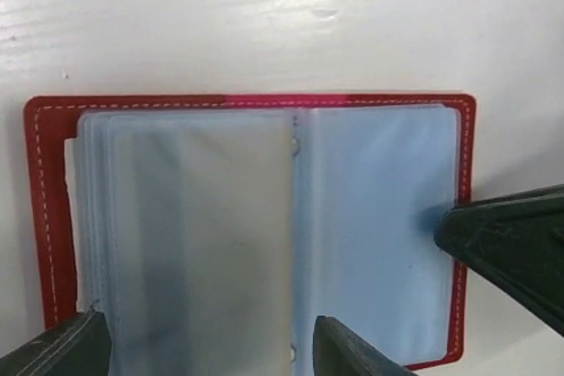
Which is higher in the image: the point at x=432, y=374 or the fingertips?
The fingertips
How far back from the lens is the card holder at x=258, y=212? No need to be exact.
17 cm
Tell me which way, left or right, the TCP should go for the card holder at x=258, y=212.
Right
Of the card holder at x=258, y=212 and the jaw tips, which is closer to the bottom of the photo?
The jaw tips
